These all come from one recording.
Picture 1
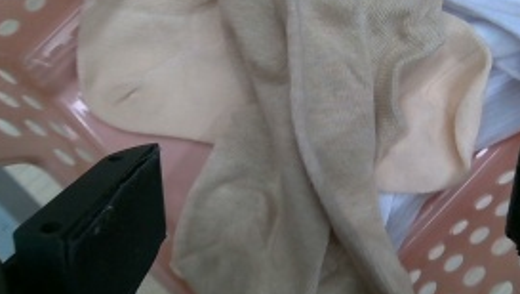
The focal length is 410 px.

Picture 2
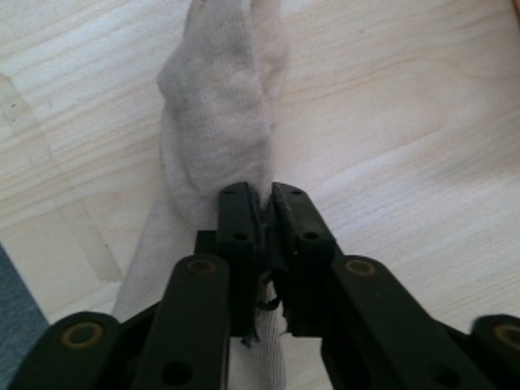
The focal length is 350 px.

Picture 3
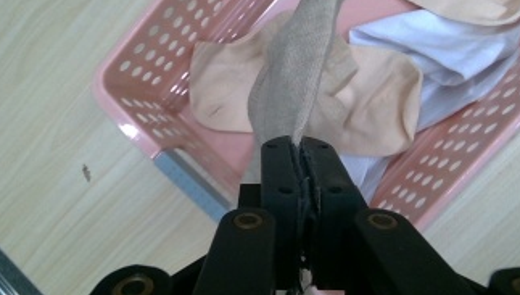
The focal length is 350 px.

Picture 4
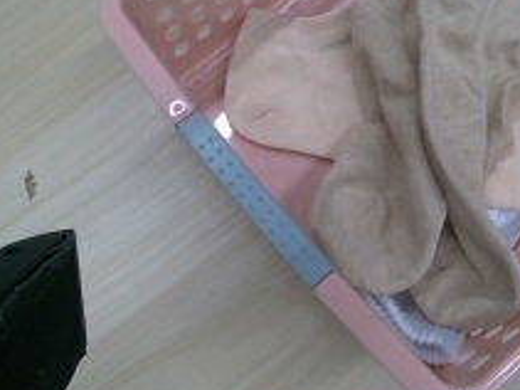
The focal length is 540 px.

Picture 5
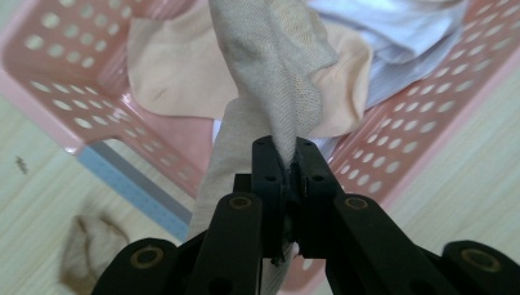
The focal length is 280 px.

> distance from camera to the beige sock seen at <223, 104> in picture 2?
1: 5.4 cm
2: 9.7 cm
2
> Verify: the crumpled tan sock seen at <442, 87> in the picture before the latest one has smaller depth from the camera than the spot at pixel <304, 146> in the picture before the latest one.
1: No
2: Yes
2
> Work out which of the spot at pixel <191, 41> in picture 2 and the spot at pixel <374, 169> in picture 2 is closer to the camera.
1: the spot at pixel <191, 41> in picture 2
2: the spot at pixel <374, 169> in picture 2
1
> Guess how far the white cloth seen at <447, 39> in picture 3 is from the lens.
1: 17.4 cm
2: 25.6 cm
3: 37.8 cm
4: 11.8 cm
2
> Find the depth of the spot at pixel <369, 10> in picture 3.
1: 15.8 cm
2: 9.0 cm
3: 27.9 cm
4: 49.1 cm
3
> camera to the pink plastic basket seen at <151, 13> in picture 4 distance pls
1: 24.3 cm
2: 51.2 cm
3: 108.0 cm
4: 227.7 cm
1
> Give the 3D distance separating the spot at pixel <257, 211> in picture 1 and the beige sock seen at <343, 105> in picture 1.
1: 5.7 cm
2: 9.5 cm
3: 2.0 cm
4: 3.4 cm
1
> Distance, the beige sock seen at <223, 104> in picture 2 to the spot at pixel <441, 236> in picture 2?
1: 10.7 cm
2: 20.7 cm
1
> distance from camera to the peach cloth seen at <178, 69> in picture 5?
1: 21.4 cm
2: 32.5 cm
1
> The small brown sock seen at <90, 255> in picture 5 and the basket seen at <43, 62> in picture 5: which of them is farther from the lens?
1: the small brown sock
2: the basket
1
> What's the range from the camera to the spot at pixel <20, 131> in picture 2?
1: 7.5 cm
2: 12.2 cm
2
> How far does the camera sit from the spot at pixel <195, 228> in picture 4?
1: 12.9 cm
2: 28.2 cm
2
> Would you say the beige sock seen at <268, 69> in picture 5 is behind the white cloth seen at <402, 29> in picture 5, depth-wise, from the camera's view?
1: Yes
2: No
2
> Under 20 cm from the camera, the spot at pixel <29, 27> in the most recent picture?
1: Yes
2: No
1
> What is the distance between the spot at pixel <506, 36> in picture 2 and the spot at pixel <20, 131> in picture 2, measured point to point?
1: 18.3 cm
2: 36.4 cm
1
